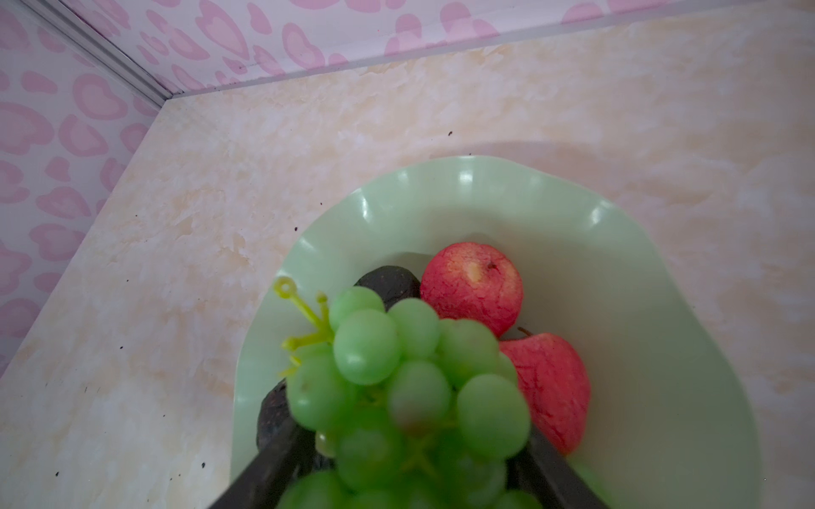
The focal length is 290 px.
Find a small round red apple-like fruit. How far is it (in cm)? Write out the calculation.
Position in the image: (471, 280)
Endpoints: (426, 269), (522, 300)
Size in the image = √((522 - 426)² + (300 - 269)²) = 101 px
Physical size ≈ 5.3 cm
Depth = focal length · physical size / size in the image = 290 · 5.3 / 101 = 15.2 cm
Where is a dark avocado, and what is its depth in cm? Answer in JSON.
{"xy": [389, 280], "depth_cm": 17.1}
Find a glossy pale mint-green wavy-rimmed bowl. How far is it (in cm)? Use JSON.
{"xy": [669, 446], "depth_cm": 10.4}
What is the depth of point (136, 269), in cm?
37.4
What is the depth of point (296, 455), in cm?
7.8
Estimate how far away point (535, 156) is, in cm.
21.4
